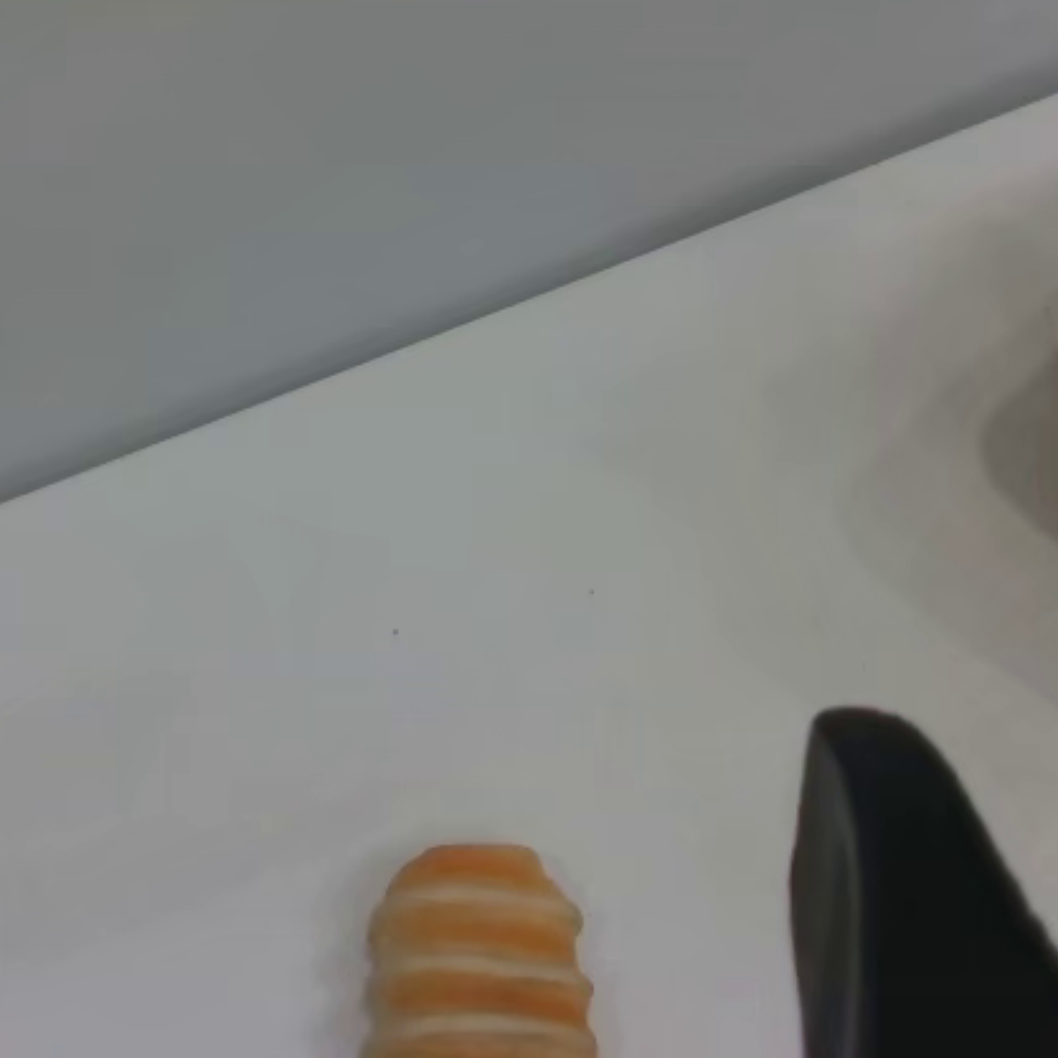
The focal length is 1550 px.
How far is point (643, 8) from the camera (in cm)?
58.5
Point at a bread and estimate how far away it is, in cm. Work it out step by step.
Location: (473, 932)
Endpoints: (371, 951), (574, 951)
Apparent span = 574 - 371 = 203 px
Real span ≈ 5.8 cm
Distance = focal length * real span / apparent span = 1550 * 5.8 / 203 = 44.3 cm
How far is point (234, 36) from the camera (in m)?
0.514
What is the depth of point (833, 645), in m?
0.539
